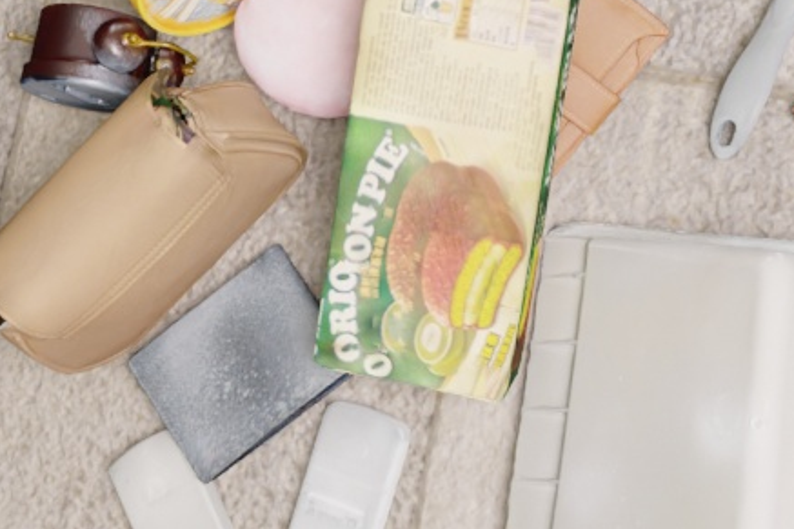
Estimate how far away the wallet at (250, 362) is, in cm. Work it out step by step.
Opposite edges: (162, 424), (318, 302)
Physical span: about 12.1 cm
Apparent span = sqrt((318 - 162)^2 + (424 - 302)^2) = 198 px
Focal length: about 1670 px
Depth = focal length * physical span / apparent span = 1670 * 12.1 / 198 = 102.1 cm
